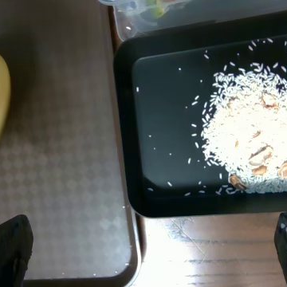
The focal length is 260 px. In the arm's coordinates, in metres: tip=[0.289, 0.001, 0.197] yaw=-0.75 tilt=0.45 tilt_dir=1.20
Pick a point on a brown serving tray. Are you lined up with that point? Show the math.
Brown serving tray: pixel (55, 120)
Going straight down, the gripper lands at: (180, 171)
Gap right in the image ≈ -0.156 m
Gap up in the image ≈ 0.059 m
Image right, in the arm's axes = (cos(yaw), sin(yaw)) = (cos(-0.75), sin(-0.75)) = (0.732, -0.682)
Image up, in the arm's axes = (-sin(yaw), cos(yaw)) = (0.682, 0.732)
Move = gap right · image right + gap up · image up = -0.156 · (0.732, -0.682) + 0.059 · (0.682, 0.732) = (-0.074, 0.150) m
Goal = tip + move = (0.289, 0.001) + (-0.074, 0.150) = (0.215, 0.151) m
Length of the move = √((-0.074)² + 0.150²) = 0.167 m
Lined up (within 0.02 m)? 0.167 ≥ 0.02, so no
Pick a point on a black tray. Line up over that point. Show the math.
Black tray: pixel (159, 120)
Going straight down, the gripper lands at: (180, 171)
Gap right in the image ≈ -0.026 m
Gap up in the image ≈ 0.058 m
Image right, in the arm's axes = (cos(yaw), sin(yaw)) = (cos(-0.75), sin(-0.75)) = (0.732, -0.682)
Image up, in the arm's axes = (-sin(yaw), cos(yaw)) = (0.682, 0.732)
Move = gap right · image right + gap up · image up = -0.026 · (0.732, -0.682) + 0.058 · (0.682, 0.732) = (0.021, 0.060) m
Goal = tip + move = (0.289, 0.001) + (0.021, 0.060) = (0.310, 0.061) m
Length of the move = √(0.021² + 0.060²) = 0.064 m
Lined up already (within 0.02 m)? 0.064 ≥ 0.02, so no
